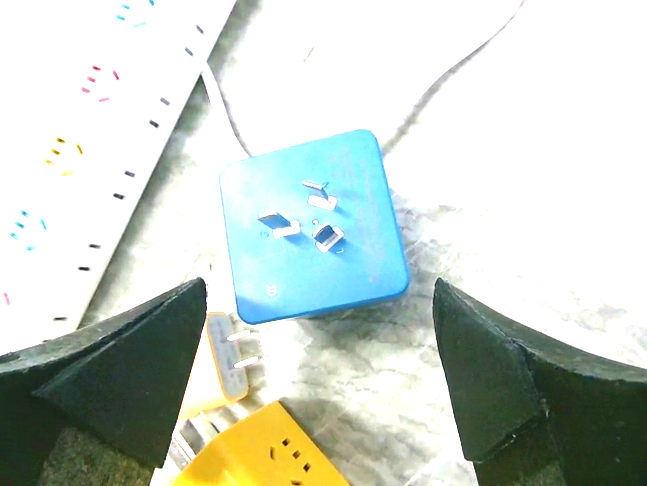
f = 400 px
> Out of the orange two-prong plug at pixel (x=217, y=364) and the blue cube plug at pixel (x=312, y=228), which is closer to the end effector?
closer: the blue cube plug
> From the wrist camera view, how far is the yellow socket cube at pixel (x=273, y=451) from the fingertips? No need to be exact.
It measures 6 centimeters.
